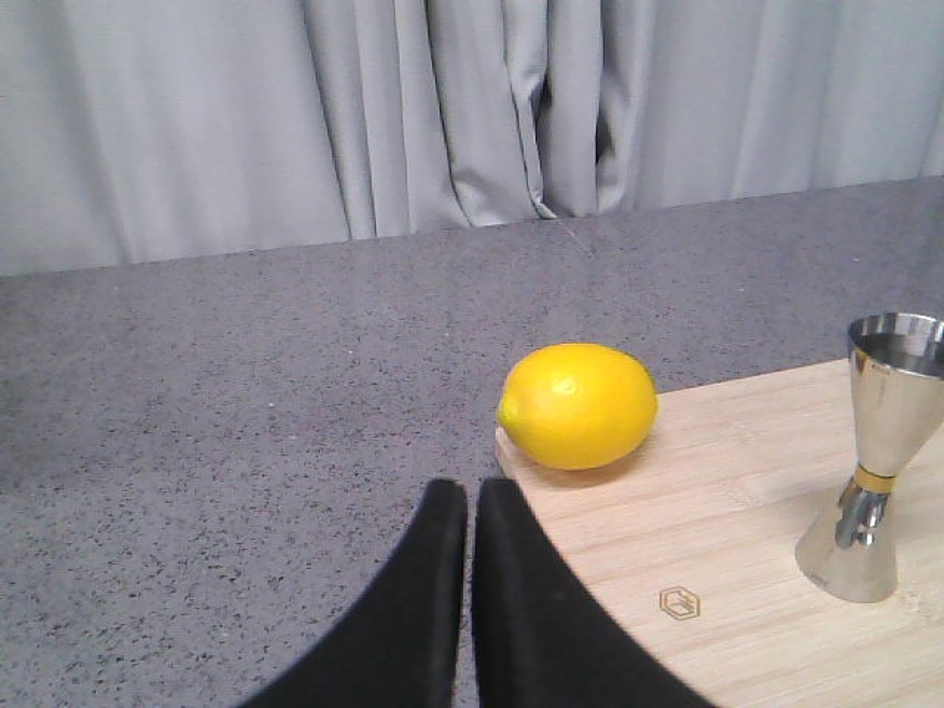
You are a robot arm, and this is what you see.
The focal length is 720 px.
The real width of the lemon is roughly 8.1 centimetres.
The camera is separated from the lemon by 34.3 centimetres.
